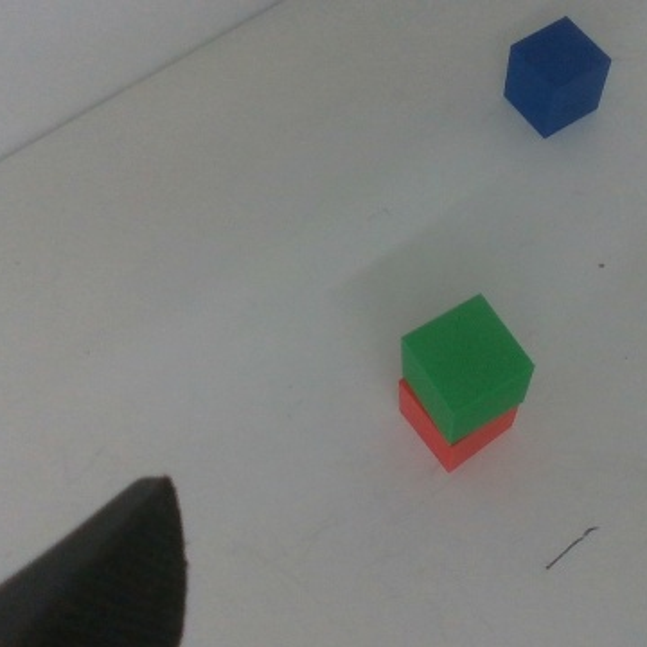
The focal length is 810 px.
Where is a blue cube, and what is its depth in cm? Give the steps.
Pixel: (559, 65)
Opposite edges: (522, 39), (591, 113)
Size in the image = sqrt((591 - 522)^2 + (113 - 39)^2) = 101 px
Actual size: about 7.6 cm
Depth = focal length * actual size / size in the image = 810 * 7.6 / 101 = 61.0 cm
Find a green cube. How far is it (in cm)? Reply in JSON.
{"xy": [468, 367], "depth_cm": 40.0}
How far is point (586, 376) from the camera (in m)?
0.515
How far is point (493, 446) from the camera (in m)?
0.495
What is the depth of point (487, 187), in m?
0.595
